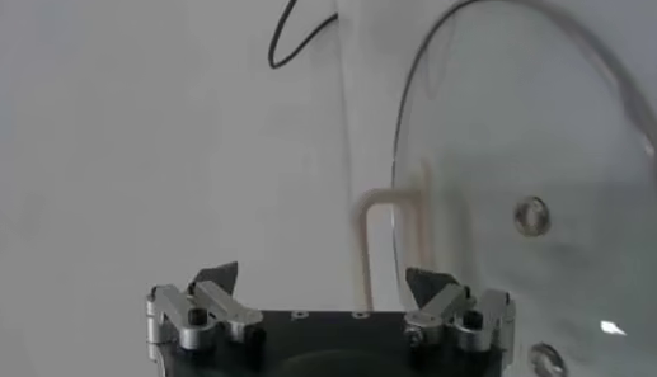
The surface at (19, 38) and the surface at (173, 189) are 0.303 m apart.
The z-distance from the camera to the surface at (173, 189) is 0.590 m.
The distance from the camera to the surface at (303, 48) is 0.622 m.
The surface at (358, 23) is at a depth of 0.497 m.
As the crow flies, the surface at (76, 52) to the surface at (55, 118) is 0.099 m.
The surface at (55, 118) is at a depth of 0.558 m.
